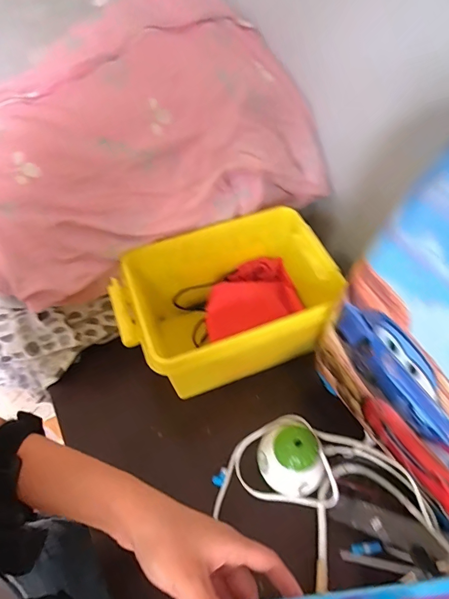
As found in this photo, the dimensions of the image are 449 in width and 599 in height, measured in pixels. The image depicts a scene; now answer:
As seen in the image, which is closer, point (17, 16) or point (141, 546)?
point (141, 546)

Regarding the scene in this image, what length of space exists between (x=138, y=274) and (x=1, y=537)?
0.377m

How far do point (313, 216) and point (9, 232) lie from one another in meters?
0.530

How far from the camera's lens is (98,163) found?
1.762 ft

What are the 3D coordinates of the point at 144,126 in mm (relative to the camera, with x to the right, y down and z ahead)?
(-109, -234, 546)

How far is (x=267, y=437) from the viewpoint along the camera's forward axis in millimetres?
550

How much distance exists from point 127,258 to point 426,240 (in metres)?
0.396

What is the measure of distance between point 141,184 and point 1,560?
437 mm

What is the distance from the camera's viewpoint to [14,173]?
51.6 cm

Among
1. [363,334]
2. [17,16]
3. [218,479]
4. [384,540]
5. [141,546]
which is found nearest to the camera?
[141,546]

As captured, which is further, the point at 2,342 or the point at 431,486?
the point at 2,342

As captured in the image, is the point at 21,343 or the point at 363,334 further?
the point at 21,343

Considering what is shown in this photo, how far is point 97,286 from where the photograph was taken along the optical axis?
22.28 inches

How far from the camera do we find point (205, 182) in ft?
1.827

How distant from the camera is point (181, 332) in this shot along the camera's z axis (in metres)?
0.689

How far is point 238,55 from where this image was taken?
601 millimetres

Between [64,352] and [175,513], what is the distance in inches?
15.95

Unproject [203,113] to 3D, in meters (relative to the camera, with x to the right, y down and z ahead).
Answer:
(-0.030, -0.261, 0.566)

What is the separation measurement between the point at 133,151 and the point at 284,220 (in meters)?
0.232

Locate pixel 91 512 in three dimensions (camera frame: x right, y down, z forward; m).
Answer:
(-0.093, 0.149, 0.281)

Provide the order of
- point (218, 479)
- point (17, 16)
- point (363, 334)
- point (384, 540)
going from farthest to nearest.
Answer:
point (17, 16), point (218, 479), point (384, 540), point (363, 334)

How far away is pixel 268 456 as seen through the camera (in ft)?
1.727

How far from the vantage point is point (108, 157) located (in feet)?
1.771
